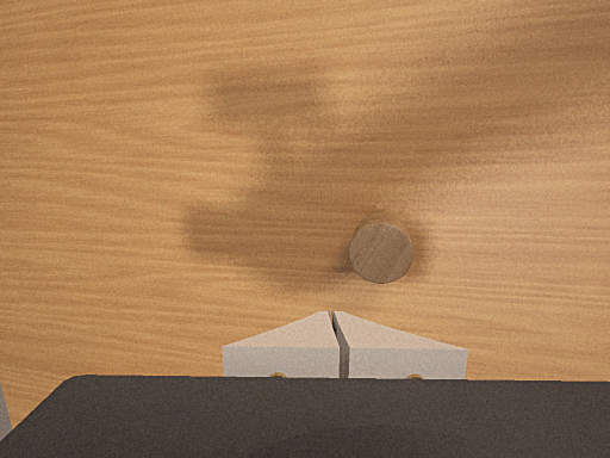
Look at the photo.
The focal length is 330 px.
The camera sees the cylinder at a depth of 0.175 meters.
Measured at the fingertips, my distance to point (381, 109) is 0.124 meters.
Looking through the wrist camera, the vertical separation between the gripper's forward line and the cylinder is 0.018 meters up.
